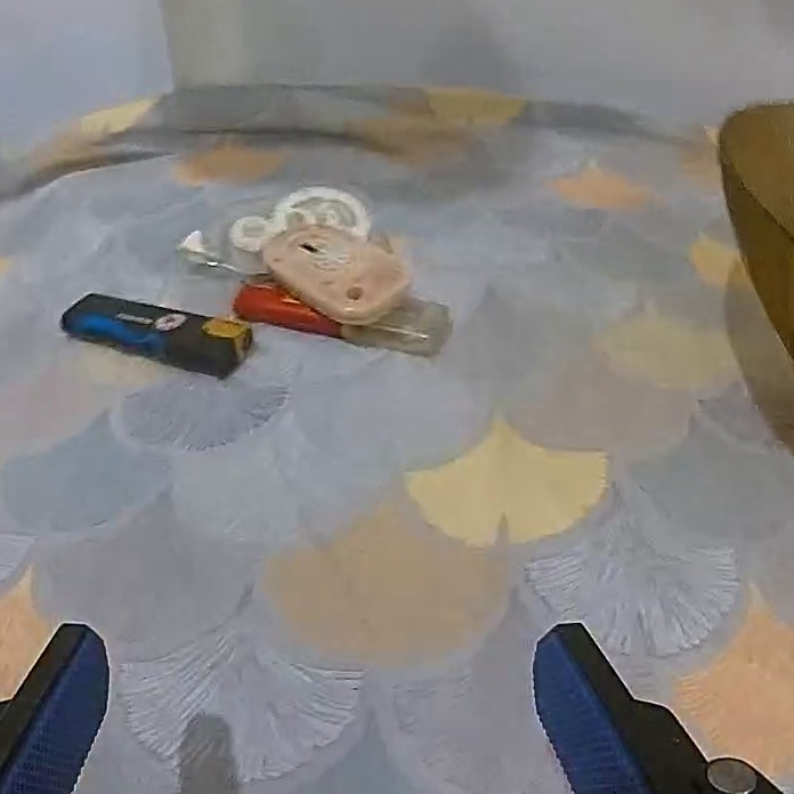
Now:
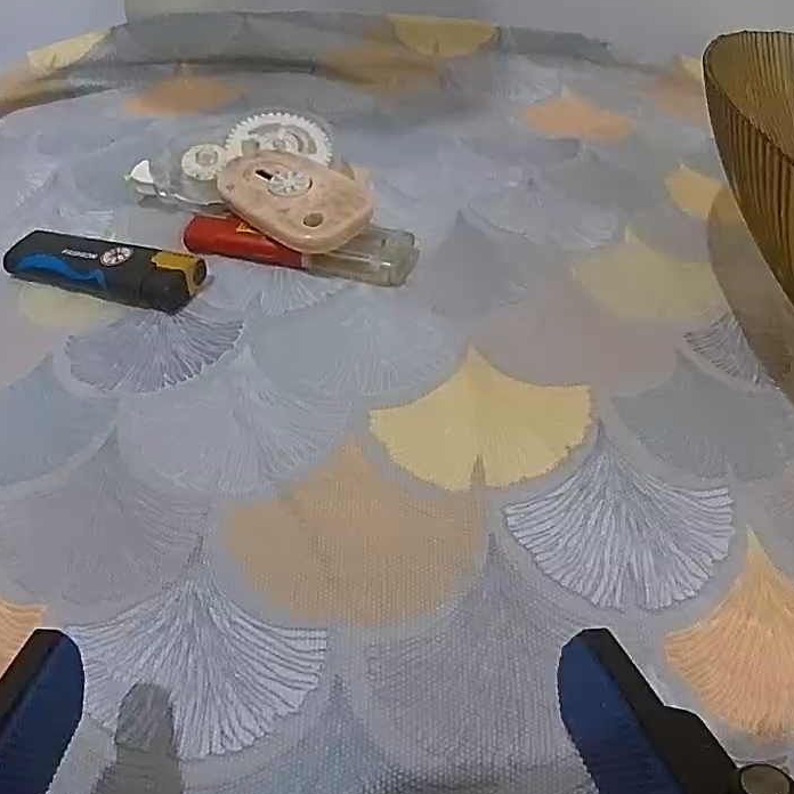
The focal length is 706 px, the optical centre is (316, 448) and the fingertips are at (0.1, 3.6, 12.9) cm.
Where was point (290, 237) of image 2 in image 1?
[333, 309]
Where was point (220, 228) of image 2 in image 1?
[267, 298]
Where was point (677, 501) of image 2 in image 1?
[686, 557]
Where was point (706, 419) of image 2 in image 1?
[716, 481]
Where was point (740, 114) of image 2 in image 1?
[747, 189]
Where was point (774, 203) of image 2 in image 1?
[777, 273]
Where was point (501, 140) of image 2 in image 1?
[530, 213]
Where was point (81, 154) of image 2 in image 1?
[133, 219]
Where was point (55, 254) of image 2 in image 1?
[110, 318]
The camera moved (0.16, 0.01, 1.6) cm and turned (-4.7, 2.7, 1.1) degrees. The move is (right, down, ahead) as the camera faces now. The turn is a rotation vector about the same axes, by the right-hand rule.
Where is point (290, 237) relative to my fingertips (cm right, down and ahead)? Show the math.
Same point in image 1: (333, 309)
Lens distortion: too large to triangulate
Estimated depth ~ 21.3 cm
Right of the camera ~ -0.8 cm
Down from the camera ~ -6.6 cm
Offset = (right, down, depth) - fingertips = (-0.8, -6.6, 21.3) - (0.1, 3.6, 12.9) = (-0.9, -10.2, 8.4) cm
Between the fingers? no
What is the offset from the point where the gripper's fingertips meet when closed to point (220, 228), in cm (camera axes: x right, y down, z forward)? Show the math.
Same point in image 1: (267, 298)
Lens distortion: small
Corrected for the turn = (267, 298) rotated by (4.7, -2.7, -1.1) degrees = (229, 237)
Shift in x = 229 - 220 = 9 px, too small to triangulate
Estimated depth ~ 23.0 cm
Right of the camera ~ -3.2 cm
Down from the camera ~ -7.5 cm
Offset = (right, down, depth) - fingertips = (-3.2, -7.5, 23.0) - (0.1, 3.6, 12.9) = (-3.3, -11.1, 10.1) cm
Between the fingers? no
